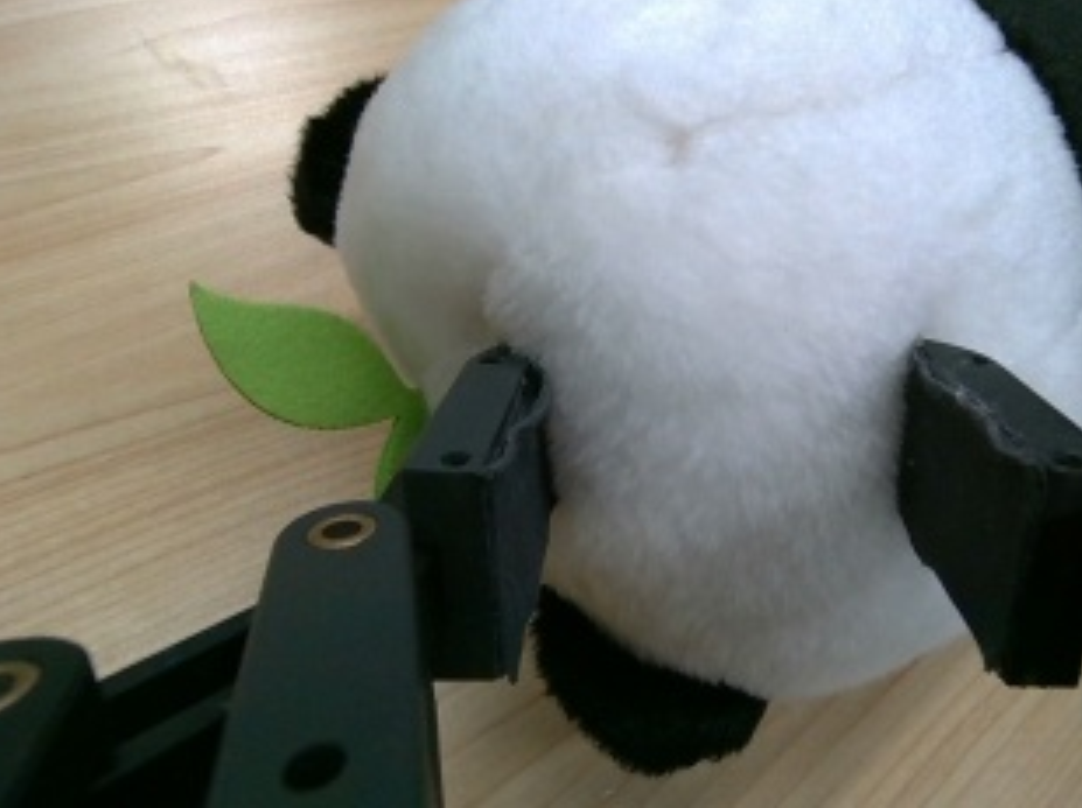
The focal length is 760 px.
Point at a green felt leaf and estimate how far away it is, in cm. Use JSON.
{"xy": [302, 362], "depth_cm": 17.2}
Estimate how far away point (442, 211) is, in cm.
9.9
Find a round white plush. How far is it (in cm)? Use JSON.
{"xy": [730, 232], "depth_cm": 8.9}
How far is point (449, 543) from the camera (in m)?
0.072
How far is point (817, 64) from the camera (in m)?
0.096
